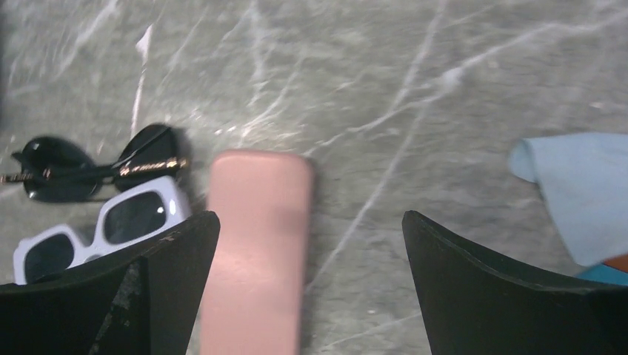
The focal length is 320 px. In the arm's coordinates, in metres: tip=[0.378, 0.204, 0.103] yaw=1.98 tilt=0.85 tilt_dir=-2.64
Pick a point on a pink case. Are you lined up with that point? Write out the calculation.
Pink case: at (260, 180)
Spot straight below the gripper: (326, 198)
Offset right in the picture ≈ -0.041 m
Offset up in the picture ≈ 0.014 m
Picture right, in the arm's axes = (cos(yaw), sin(yaw)) = (cos(1.98), sin(1.98)) = (-0.398, 0.917)
Picture up, in the arm's axes = (-sin(yaw), cos(yaw)) = (-0.917, -0.398)
Move = offset right * picture right + offset up * picture up = -0.041 * (-0.398, 0.917) + 0.014 * (-0.917, -0.398) = (0.003, -0.043) m
Goal = tip + move = (0.378, 0.204) + (0.003, -0.043) = (0.381, 0.161) m
Distance to move = sqrt(0.003^2 + (-0.043)^2) = 0.043 m
Lined up (within 0.02 m)? 0.043 >= 0.02, so no
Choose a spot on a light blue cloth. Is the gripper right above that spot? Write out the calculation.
Light blue cloth: at (574, 163)
Spot straight below the gripper: (326, 198)
Offset right in the picture ≈ 0.172 m
Offset up in the picture ≈ 0.026 m
Picture right, in the arm's axes = (cos(yaw), sin(yaw)) = (cos(1.98), sin(1.98)) = (-0.398, 0.917)
Picture up, in the arm's axes = (-sin(yaw), cos(yaw)) = (-0.917, -0.398)
Move = offset right * picture right + offset up * picture up = 0.172 * (-0.398, 0.917) + 0.026 * (-0.917, -0.398) = (-0.092, 0.147) m
Goal = tip + move = (0.378, 0.204) + (-0.092, 0.147) = (0.286, 0.351) m
Distance to move = sqrt((-0.092)^2 + 0.147^2) = 0.173 m
Lined up (within 0.02 m)? 0.173 >= 0.02, so no
